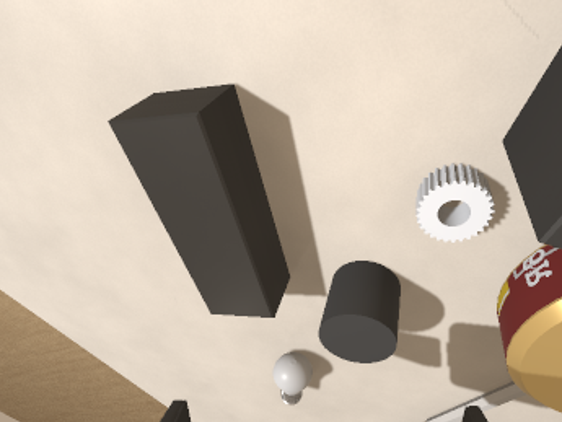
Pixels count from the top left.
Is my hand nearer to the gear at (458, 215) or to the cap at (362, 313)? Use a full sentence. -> From the fingertips, the nearer of the gear at (458, 215) and the cap at (362, 313) is the cap.
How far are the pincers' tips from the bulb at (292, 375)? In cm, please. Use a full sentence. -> Measured from the fingertips, the bulb at (292, 375) is 7.8 centimeters away.
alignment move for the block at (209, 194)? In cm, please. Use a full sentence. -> Lining the jaws up with the block at (209, 194) requires a translation of 3.9 centimeters to the left and 7.5 centimeters up.
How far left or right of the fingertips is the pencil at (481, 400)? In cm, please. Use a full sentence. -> The lateral shift required before the jaws line up with the pencil at (481, 400) is 8.9 centimeters to the right.
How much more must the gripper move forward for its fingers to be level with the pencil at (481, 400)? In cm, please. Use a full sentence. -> The fingertips would draw even with the pencil at (481, 400) after a forward move of 6.3 centimeters.
